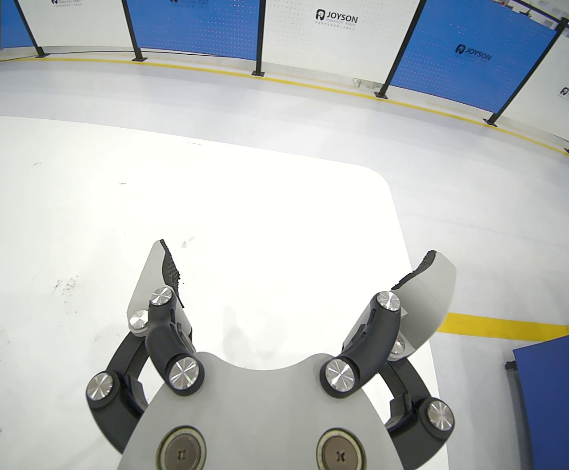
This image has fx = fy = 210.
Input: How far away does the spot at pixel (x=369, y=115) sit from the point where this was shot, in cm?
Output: 203 cm
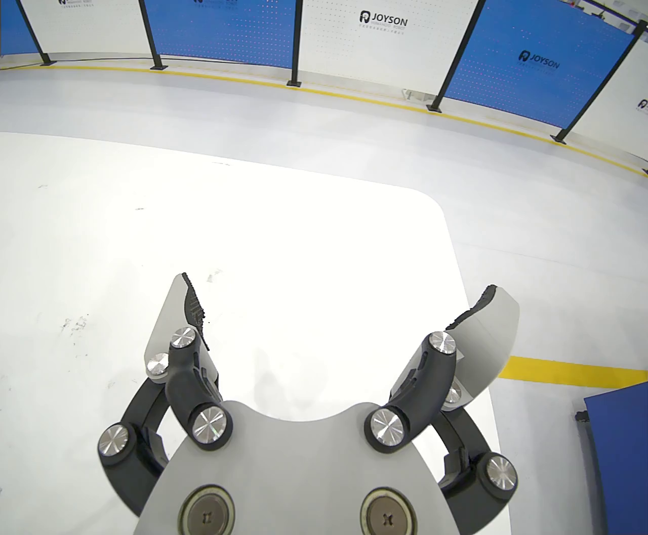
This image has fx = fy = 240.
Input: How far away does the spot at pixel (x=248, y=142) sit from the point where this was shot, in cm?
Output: 163 cm
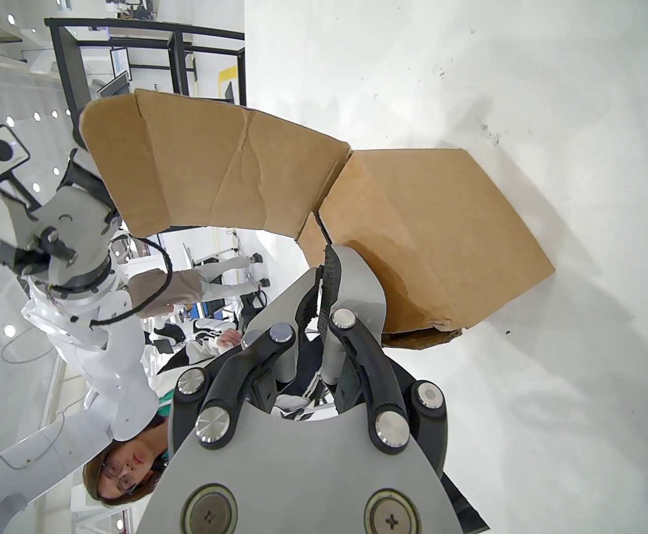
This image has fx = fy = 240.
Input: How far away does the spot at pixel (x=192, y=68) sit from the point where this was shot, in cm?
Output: 267 cm
